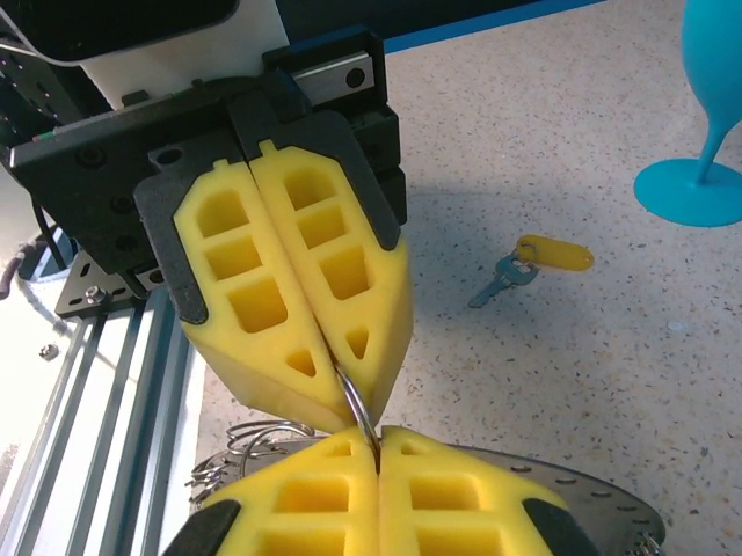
Q1. A card covers exactly one half of the image, left or right. Which half must it be if the thin metal strip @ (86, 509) is showing?
A1. right

Q2. On which side of the thin metal strip, right or left as the camera sees it, should a brace go so it doesn't tip when the gripper pushes it sideways?
A2. left

Q3. Is the key @ (511, 275) inside a full-height crop that spans from the image's left edge to the gripper?
A3. no

